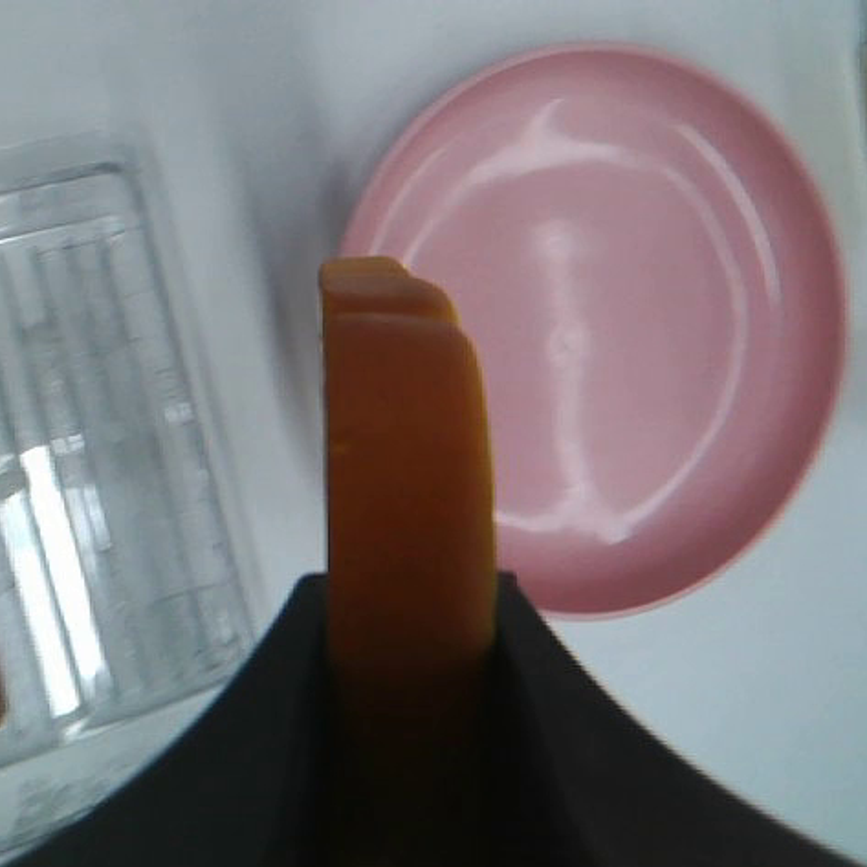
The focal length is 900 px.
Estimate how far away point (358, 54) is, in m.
0.339
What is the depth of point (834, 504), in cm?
40.0
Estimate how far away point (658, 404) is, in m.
0.369
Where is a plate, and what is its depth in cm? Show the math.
Location: (625, 237)
Edge pixels: (501, 65), (745, 547)
Apparent span = √((745 - 501)² + (547 - 65)²) = 540 px
True span ≈ 20.5 cm
Distance from the camera = focal length · true span / apparent span = 900 · 20.5 / 540 = 34.2 cm
